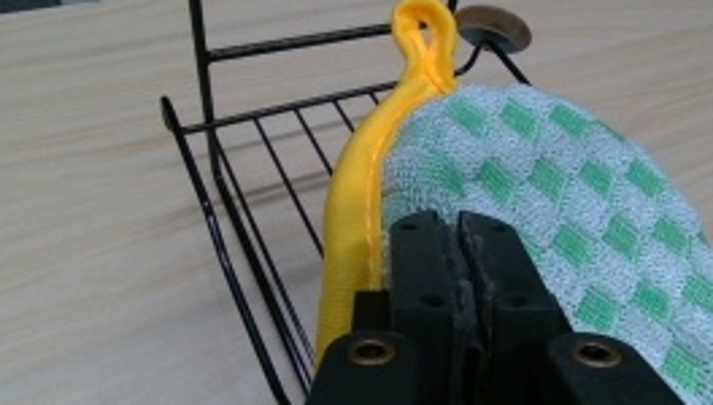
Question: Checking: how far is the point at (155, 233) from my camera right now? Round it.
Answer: 25 centimetres

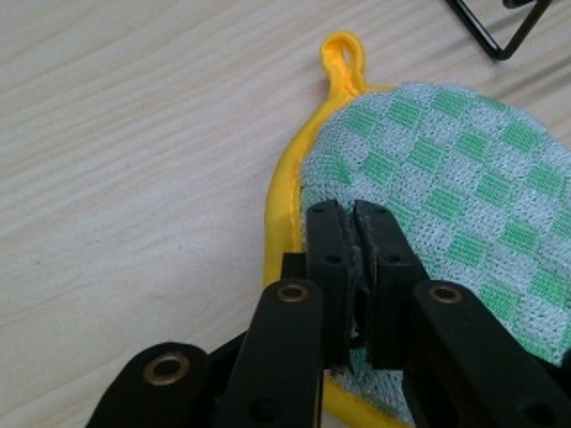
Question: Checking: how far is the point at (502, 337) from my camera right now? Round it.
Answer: 6 centimetres

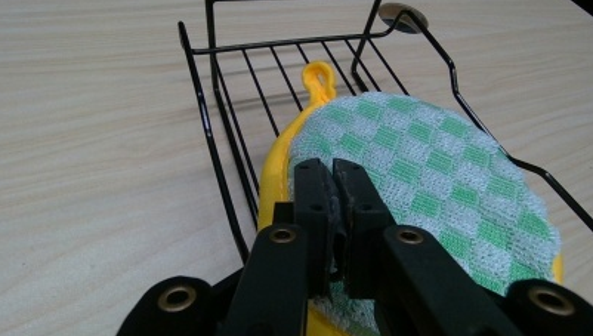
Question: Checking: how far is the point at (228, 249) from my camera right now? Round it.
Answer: 16 centimetres

